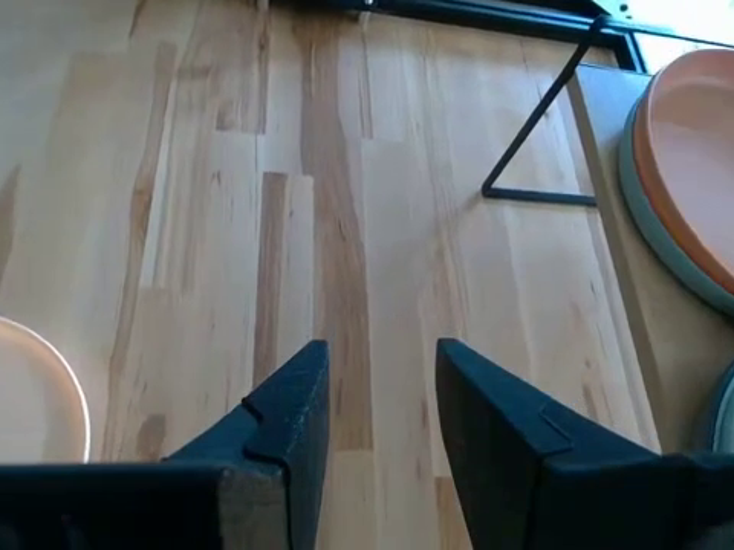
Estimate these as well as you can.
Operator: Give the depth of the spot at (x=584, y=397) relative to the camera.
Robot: roughly 414 millimetres
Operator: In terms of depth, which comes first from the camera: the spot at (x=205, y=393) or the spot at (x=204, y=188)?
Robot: the spot at (x=205, y=393)
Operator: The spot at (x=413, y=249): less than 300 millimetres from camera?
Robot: nope
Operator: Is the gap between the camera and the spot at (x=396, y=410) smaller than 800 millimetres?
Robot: yep
